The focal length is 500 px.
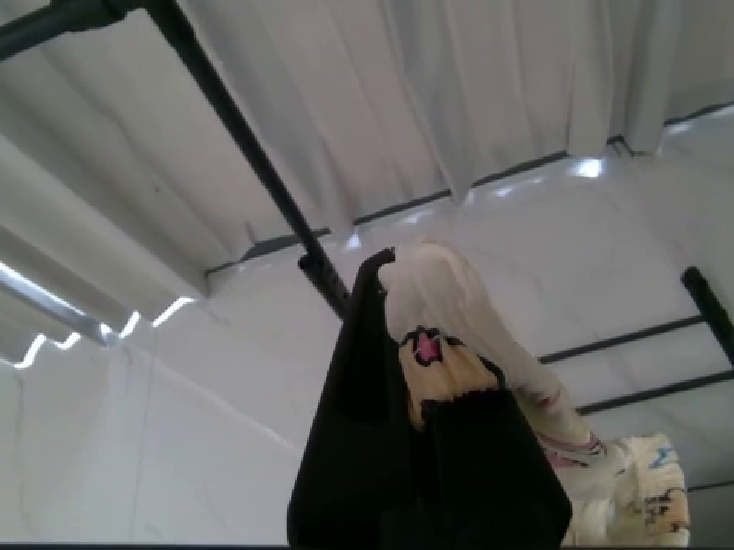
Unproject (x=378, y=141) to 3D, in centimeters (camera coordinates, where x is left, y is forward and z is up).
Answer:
(-3.3, 143.8, 38.8)

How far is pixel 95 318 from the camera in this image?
1.650m

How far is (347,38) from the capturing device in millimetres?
1169

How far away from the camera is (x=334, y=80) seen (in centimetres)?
125.6

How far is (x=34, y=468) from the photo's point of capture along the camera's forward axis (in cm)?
154.1

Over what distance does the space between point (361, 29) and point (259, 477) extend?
1.166 metres

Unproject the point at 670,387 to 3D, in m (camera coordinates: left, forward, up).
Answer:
(-0.684, 1.118, -0.254)

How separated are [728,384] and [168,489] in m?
1.429

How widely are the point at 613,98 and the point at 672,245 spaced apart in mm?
428

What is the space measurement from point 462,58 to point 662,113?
564mm

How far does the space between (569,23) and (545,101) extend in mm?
229

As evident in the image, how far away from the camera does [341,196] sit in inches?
61.30

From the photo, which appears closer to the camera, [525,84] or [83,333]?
[525,84]

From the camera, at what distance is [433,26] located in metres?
1.180

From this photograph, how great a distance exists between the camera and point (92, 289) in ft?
5.180

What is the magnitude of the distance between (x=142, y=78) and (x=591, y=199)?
1.245 meters

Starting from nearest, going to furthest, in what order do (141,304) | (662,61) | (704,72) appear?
(662,61) < (704,72) < (141,304)

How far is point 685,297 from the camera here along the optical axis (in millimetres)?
1217

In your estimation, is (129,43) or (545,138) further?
(545,138)

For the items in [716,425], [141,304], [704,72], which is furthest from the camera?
[141,304]

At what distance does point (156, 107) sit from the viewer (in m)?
1.226

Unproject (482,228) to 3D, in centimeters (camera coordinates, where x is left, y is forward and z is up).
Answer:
(-35.0, 150.8, 14.1)

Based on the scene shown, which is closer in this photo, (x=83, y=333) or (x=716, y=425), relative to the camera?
(x=716, y=425)
